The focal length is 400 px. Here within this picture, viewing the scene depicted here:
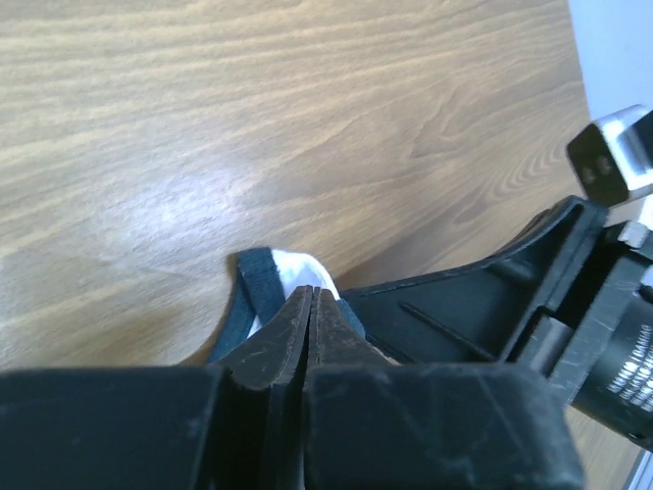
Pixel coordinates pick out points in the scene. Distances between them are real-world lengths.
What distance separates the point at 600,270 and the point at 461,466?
16.0 cm

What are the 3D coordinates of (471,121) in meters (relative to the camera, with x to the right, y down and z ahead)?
(0.112, -0.101, 0.312)

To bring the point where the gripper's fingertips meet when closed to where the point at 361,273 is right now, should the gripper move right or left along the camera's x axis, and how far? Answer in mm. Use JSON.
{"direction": "right", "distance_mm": 25}

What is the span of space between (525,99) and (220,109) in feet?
0.97

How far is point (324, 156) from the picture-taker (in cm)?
22.8

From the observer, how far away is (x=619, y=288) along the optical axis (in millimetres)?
148

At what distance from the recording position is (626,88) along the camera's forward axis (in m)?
0.44

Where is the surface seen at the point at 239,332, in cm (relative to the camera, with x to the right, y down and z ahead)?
(-4.3, 3.9, 19.0)

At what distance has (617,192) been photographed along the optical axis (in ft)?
0.64

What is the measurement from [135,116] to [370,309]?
0.440ft

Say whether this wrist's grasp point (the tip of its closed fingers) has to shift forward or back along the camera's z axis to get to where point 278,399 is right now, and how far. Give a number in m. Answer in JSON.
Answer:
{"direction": "back", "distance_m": 0.096}

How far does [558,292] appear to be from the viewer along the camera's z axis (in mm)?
158

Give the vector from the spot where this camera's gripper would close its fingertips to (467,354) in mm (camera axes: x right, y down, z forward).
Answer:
(66, 29, 23)

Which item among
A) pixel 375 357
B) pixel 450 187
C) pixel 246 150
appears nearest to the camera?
pixel 375 357

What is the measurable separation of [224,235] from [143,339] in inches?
2.29

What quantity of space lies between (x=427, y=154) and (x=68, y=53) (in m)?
0.21

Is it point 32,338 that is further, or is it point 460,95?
point 460,95

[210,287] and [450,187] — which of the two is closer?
[210,287]

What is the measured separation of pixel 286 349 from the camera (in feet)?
0.28

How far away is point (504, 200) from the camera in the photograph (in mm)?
337

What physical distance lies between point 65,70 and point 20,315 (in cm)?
9.5

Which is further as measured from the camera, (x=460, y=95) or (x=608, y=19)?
(x=608, y=19)

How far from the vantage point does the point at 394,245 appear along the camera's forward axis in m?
0.26

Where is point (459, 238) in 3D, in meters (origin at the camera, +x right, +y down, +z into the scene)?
(0.098, -0.009, 0.299)

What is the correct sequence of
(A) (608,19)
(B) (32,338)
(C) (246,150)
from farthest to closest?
(A) (608,19) → (C) (246,150) → (B) (32,338)

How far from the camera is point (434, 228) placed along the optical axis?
0.28 metres

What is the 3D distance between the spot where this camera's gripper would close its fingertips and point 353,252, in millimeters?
92
